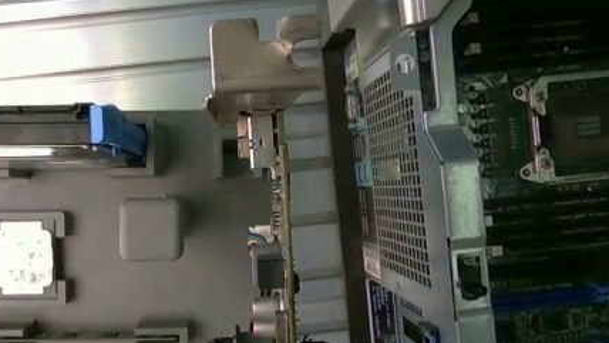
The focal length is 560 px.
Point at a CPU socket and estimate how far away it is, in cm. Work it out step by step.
Pixel: (588, 115)
Edge pixels: (580, 73), (589, 179)
Size in pixels = √((589 − 580)² + (179 − 73)²) = 106 px
Actual size ≈ 7.4 cm
Distance = focal length × actual size / size in pixels = 560 × 7.4 / 106 = 39.1 cm
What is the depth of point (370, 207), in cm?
35.9
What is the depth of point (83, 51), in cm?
40.4
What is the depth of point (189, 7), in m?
0.403
